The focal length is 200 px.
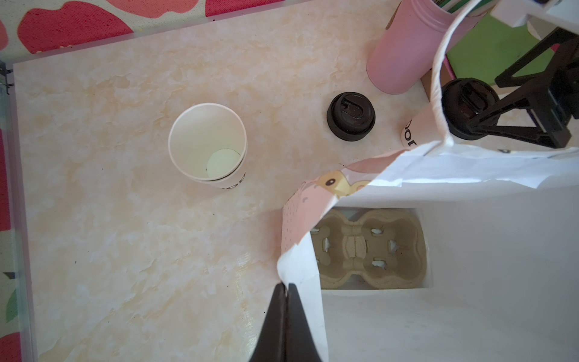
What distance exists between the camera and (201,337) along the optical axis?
298mm

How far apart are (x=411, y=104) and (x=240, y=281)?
453 millimetres

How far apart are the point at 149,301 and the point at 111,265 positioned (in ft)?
0.258

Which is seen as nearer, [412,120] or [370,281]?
[370,281]

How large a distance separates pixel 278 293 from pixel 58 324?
40.3 centimetres

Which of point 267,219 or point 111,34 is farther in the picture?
point 111,34

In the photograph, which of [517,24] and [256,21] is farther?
[256,21]

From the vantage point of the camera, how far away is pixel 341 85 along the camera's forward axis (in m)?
0.413

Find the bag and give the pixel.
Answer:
[301,219]

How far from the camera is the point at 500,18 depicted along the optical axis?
172mm

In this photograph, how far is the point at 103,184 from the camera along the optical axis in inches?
13.07

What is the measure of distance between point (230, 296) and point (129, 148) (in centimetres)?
28.8

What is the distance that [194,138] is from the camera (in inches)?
10.72

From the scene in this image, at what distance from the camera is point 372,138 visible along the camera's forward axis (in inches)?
15.45

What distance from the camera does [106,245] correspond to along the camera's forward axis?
312 millimetres

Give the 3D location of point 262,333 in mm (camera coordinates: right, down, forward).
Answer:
(-7, 48, 66)

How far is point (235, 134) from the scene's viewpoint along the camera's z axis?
0.284 m

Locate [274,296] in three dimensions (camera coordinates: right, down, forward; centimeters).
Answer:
(-0.4, 4.6, 8.3)
